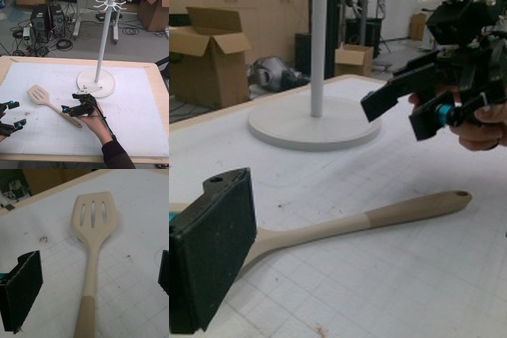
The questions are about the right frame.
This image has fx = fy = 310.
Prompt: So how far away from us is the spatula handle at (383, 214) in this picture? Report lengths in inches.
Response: 11.0

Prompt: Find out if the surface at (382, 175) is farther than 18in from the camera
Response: No.

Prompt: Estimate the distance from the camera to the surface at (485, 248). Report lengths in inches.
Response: 10.3

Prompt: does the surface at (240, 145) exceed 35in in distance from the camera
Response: No.

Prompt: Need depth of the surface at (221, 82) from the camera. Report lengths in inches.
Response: 86.5

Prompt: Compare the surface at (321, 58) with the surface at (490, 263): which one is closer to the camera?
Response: surface at (490, 263)

